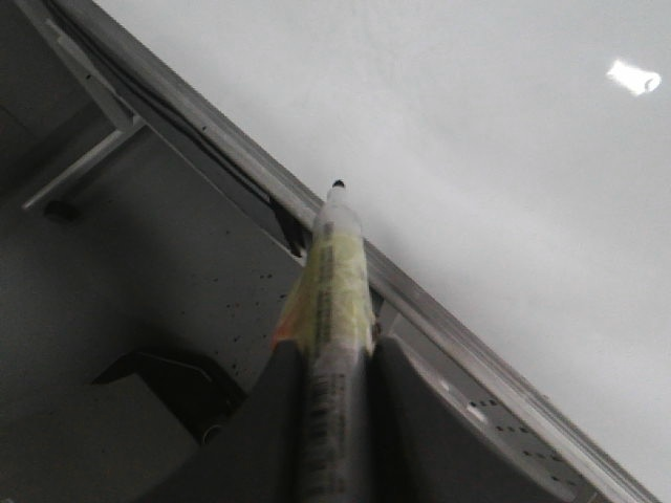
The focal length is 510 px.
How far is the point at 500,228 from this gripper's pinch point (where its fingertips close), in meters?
0.152

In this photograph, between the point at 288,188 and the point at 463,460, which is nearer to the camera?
the point at 463,460

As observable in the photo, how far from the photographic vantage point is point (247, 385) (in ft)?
3.495

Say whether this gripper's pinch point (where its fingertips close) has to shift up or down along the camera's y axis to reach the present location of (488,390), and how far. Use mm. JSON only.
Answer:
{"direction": "down", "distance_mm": 48}

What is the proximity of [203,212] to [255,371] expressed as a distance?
1.257 feet

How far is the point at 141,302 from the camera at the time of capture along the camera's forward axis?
1.130 meters

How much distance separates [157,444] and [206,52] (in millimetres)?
655

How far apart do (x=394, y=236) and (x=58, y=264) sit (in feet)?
3.628

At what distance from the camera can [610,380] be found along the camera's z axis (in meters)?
0.239

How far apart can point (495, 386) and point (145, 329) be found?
0.985 m

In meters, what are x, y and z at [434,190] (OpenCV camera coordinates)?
(0.047, -0.025, 0.255)

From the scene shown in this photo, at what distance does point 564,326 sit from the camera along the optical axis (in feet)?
0.796

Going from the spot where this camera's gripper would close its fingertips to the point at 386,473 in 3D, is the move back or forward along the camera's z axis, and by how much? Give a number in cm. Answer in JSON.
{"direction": "back", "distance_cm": 3.1}

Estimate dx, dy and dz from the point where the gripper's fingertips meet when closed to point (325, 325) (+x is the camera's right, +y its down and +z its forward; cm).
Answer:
(-0.4, -1.2, 0.1)

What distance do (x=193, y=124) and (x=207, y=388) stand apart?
29.39 inches

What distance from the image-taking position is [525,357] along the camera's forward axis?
260 millimetres

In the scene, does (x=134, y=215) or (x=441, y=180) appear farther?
(x=134, y=215)

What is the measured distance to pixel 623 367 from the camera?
0.233m

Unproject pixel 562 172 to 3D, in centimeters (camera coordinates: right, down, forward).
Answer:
(9.4, -2.9, 21.9)

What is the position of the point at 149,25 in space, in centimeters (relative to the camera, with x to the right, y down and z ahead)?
(-12.0, -13.5, 32.6)

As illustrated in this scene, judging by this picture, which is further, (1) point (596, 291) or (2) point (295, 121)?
(2) point (295, 121)

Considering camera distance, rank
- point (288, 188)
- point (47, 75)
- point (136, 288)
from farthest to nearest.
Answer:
1. point (136, 288)
2. point (47, 75)
3. point (288, 188)

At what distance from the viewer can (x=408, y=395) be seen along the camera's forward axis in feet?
0.290

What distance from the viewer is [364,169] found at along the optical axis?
0.274 meters

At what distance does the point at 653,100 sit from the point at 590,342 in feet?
0.359

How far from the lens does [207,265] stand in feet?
3.775

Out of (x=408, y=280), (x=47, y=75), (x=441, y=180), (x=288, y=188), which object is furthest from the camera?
(x=47, y=75)
